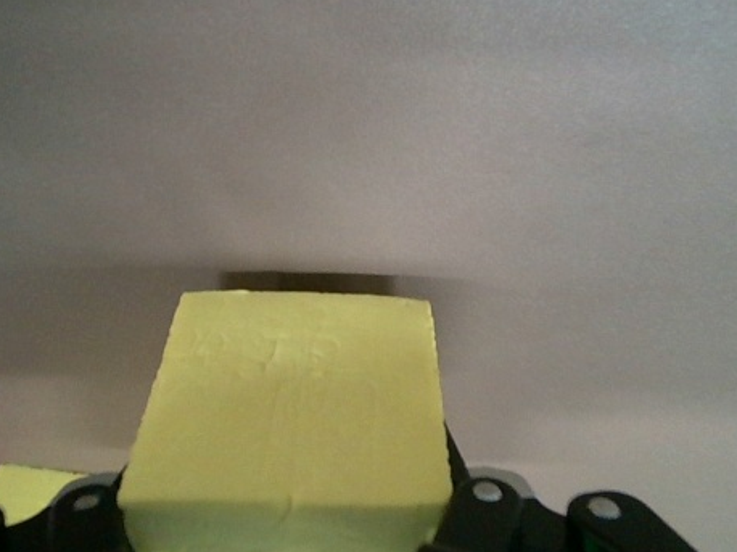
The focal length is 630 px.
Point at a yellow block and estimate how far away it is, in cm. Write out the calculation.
Pixel: (288, 457)
Opposite edges: (137, 437), (444, 437)
Span in the image = 444 − 137 = 307 px
Actual span ≈ 5.7 cm
Depth = focal length × actual span / span in the image = 630 × 5.7 / 307 = 11.7 cm
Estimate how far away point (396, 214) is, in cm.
16.1
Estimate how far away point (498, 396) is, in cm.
18.9
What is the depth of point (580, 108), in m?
0.147
